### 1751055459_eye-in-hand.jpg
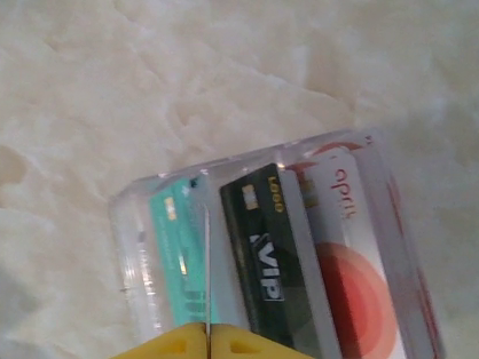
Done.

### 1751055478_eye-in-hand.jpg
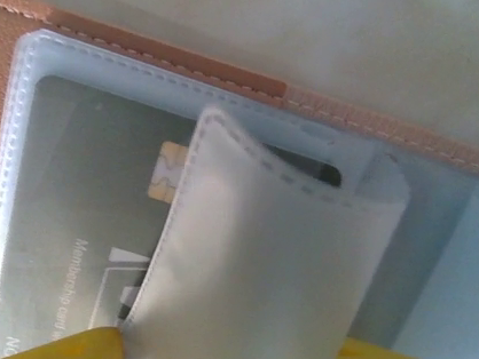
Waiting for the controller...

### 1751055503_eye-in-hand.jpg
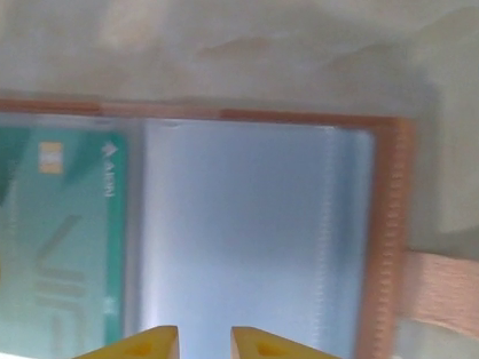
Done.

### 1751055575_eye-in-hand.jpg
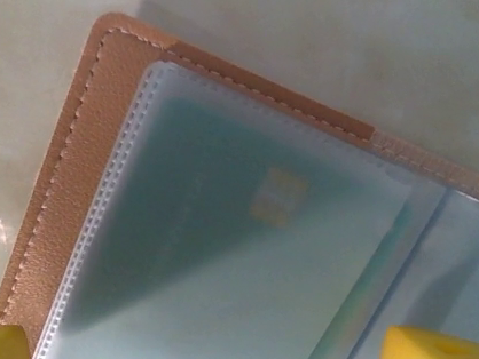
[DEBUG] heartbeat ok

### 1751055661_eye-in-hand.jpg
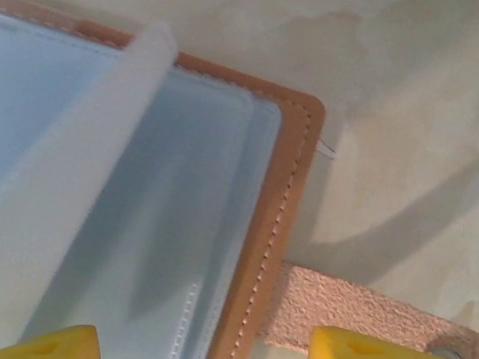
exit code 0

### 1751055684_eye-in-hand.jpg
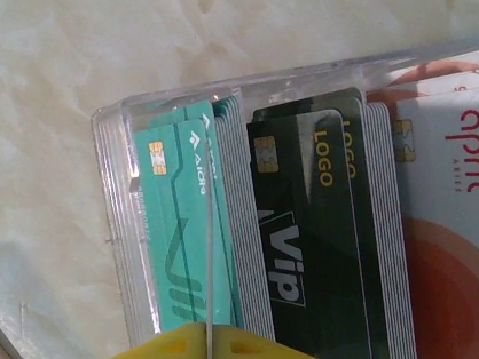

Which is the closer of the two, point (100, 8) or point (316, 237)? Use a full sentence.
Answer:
Of point (316, 237) and point (100, 8), the one nearer the lens is point (316, 237).
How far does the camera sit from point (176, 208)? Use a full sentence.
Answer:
Seen from the camera, point (176, 208) lies at a depth of 0.142 meters.
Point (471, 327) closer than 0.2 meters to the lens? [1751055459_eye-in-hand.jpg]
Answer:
No
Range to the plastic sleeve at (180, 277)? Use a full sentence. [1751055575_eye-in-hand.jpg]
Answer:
In camera coordinates, the plastic sleeve at (180, 277) has a depth of 0.096 meters.
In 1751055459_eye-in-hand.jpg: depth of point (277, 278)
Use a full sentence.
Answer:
The image puts point (277, 278) at a depth of 0.192 meters.
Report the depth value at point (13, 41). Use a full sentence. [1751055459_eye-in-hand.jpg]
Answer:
Point (13, 41) has a depth from the camera of 0.251 meters.
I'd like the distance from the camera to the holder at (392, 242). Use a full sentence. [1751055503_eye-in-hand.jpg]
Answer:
By my estimate, the holder at (392, 242) is 0.143 meters from the camera.
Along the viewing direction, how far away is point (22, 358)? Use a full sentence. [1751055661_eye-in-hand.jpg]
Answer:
The z-distance from the camera to point (22, 358) is 0.072 meters.
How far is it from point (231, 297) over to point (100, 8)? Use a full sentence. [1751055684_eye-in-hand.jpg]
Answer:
In the real scene, point (231, 297) and point (100, 8) are separated by 0.119 meters, point to point.
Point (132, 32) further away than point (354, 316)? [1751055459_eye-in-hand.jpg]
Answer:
Yes
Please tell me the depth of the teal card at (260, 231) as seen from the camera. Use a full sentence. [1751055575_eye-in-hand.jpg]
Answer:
The camera depth at the teal card at (260, 231) is 0.094 meters.
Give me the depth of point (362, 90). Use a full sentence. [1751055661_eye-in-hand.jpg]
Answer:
The estimated depth of point (362, 90) from the camera is 0.112 meters.
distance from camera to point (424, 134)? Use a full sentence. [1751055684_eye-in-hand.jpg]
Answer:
The image puts point (424, 134) at a depth of 0.118 meters.
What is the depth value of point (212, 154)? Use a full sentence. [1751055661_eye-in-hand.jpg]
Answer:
In camera coordinates, point (212, 154) has a depth of 0.101 meters.
